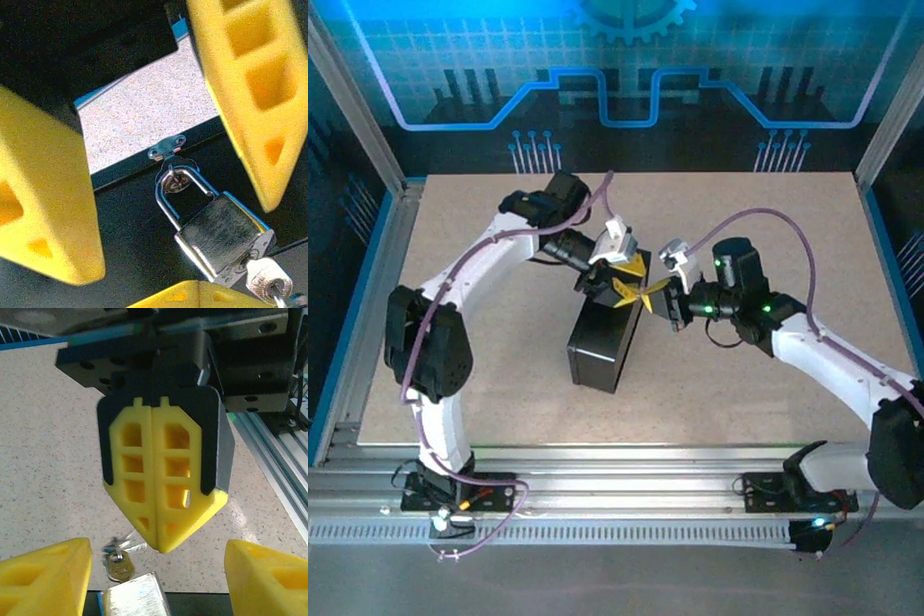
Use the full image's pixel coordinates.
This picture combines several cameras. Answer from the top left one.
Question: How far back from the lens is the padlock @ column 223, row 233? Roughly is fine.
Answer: 0.11 m

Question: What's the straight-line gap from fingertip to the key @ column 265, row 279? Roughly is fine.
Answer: 0.03 m

